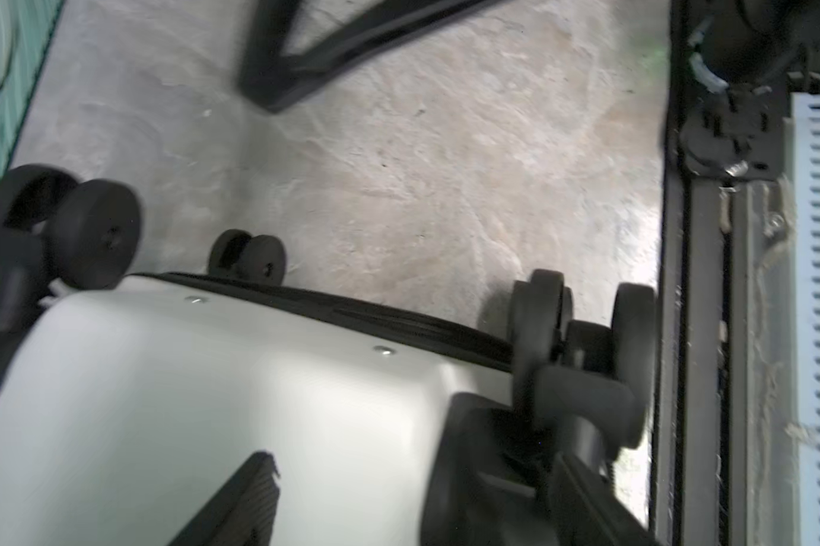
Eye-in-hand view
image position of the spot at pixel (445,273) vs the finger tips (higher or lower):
Higher.
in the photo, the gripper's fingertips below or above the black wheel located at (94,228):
Below.
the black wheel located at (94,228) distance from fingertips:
0.202 meters.
